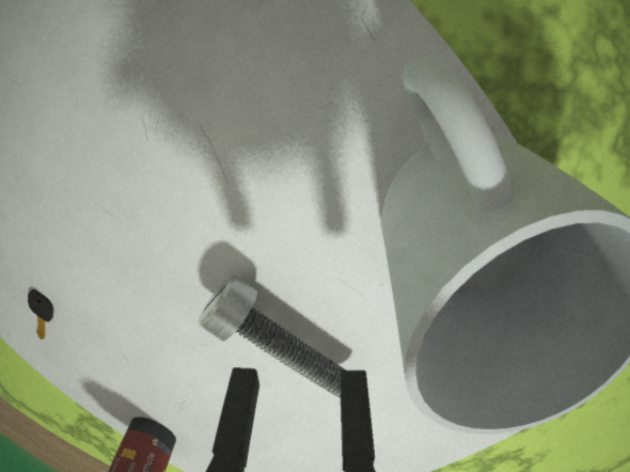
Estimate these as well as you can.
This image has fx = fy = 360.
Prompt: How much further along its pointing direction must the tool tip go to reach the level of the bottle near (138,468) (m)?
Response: About 0.020 m.

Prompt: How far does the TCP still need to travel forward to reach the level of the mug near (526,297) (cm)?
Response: About 2.9 cm.

